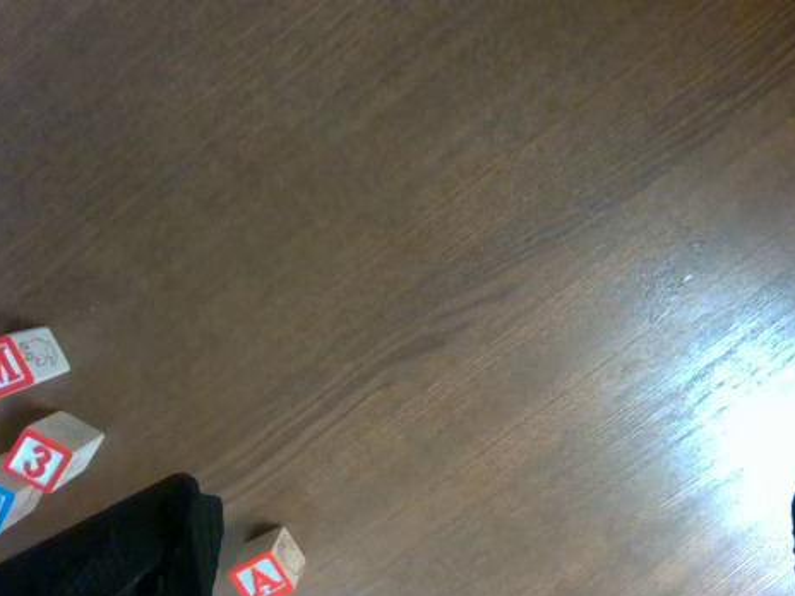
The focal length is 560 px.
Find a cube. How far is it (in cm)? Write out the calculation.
Pixel: (59, 442)
Endpoints: (23, 433), (83, 469)
Apparent size = √((83 − 23)² + (469 − 433)²) = 70 px
True size ≈ 3.8 cm
Depth = focal length × true size / apparent size = 560 × 3.8 / 70 = 30.4 cm
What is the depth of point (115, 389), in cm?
33.9
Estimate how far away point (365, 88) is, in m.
0.328
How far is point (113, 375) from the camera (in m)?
0.338
